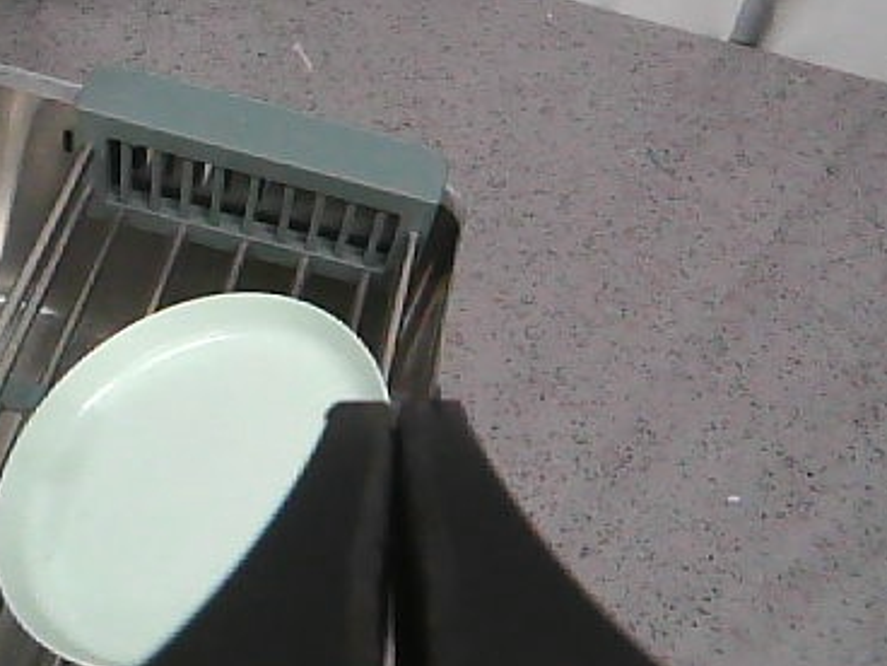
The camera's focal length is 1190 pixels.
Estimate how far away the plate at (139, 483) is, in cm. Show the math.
Physical size ~ 17.6 cm
Endpoints: (20, 619), (299, 302)
Size in the image = sqrt((299 - 20)**2 + (619 - 302)**2) = 422 px
Distance = focal length * physical size / size in the image = 1190 * 17.6 / 422 = 49.6 cm
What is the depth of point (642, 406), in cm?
54.9
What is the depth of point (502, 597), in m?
0.081
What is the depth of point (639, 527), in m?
0.510
